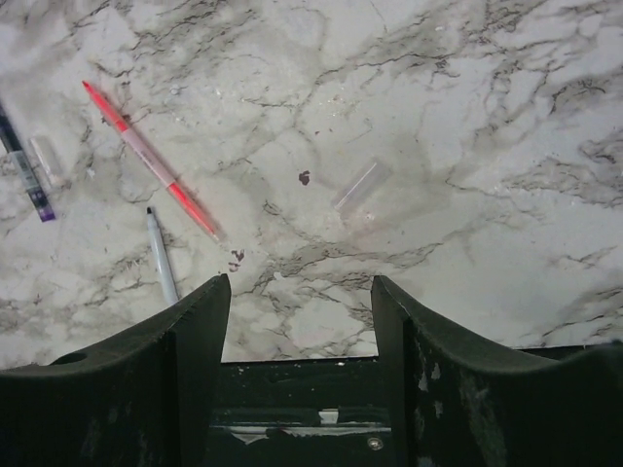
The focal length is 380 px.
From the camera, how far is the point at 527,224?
0.745ft

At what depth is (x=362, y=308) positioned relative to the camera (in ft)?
0.895

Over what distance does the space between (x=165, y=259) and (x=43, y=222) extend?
11.2 centimetres

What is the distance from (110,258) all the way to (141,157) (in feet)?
0.333

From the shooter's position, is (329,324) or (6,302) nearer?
(329,324)

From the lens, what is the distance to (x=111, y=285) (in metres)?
0.326

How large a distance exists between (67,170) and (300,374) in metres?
0.245

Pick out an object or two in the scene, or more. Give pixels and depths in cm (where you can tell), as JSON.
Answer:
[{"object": "dark pen", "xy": [21, 165], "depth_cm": 29.9}, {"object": "clear cap", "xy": [360, 185]}]

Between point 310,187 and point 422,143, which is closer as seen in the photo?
point 422,143

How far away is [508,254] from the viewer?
236 millimetres

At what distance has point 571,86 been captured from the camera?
0.199 m

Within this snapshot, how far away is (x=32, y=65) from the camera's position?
275 millimetres

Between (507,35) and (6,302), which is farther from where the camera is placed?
(6,302)

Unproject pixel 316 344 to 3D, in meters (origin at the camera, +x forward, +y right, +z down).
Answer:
(0.293, 0.002, 0.083)

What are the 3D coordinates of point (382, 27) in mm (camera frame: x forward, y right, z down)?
(212, 38, -117)

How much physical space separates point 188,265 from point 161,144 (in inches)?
3.66

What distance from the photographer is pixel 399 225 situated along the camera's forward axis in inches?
9.71

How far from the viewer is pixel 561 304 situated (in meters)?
0.237
